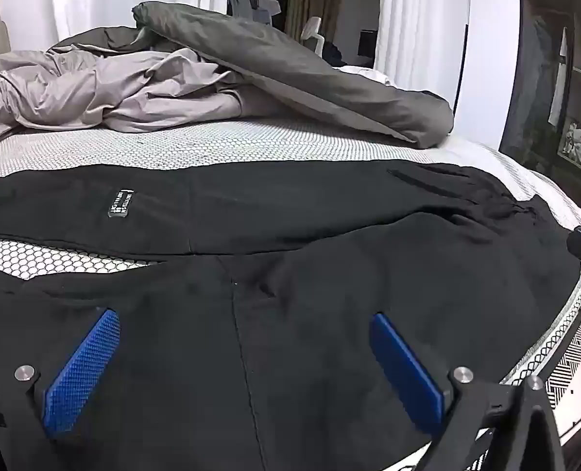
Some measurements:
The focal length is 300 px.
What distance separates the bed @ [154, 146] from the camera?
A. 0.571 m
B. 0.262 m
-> A
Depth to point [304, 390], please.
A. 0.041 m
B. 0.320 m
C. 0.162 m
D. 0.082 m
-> C
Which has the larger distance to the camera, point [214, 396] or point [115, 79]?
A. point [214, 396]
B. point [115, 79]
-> B
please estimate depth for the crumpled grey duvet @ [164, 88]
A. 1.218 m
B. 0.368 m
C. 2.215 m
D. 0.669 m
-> D
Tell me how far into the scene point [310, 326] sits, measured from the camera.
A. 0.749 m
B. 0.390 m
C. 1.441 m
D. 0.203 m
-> D
